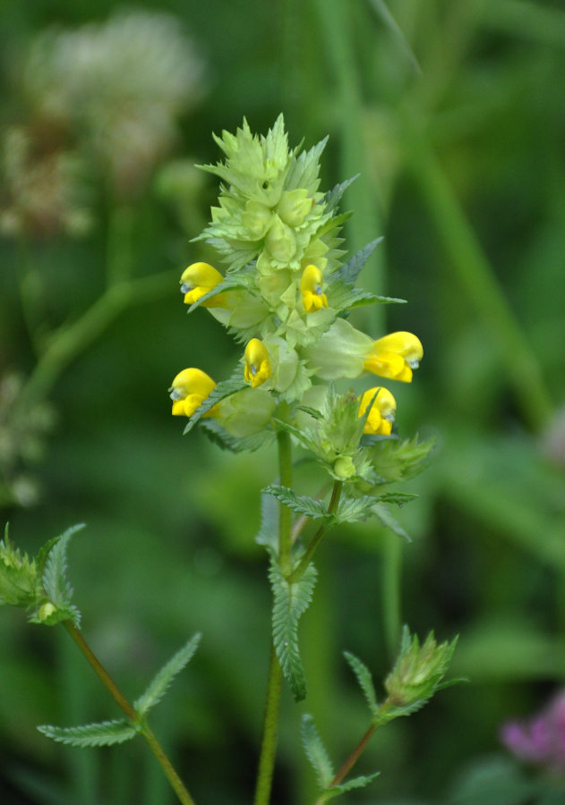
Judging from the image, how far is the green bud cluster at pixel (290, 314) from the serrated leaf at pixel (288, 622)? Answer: I'd say 0.049 m.
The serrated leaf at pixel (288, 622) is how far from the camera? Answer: 0.213 m, roughly.
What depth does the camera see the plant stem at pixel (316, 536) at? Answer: Depth: 0.218 m.
